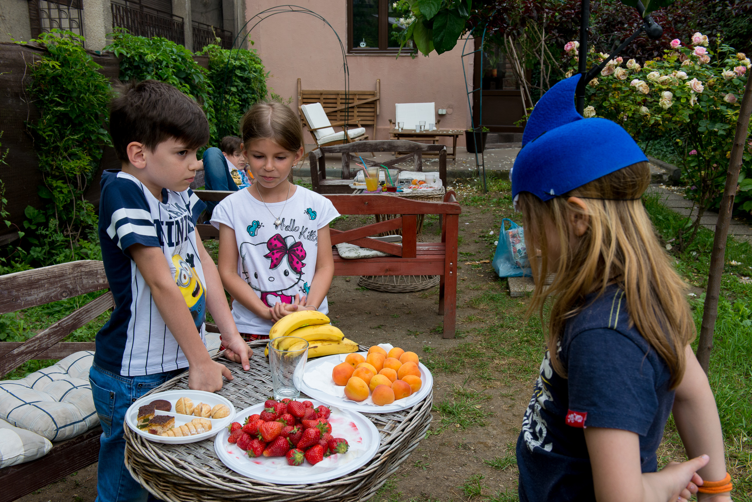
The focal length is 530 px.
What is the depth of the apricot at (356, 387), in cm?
145.5
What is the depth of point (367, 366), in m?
1.540
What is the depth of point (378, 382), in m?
1.479
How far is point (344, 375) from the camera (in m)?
1.560
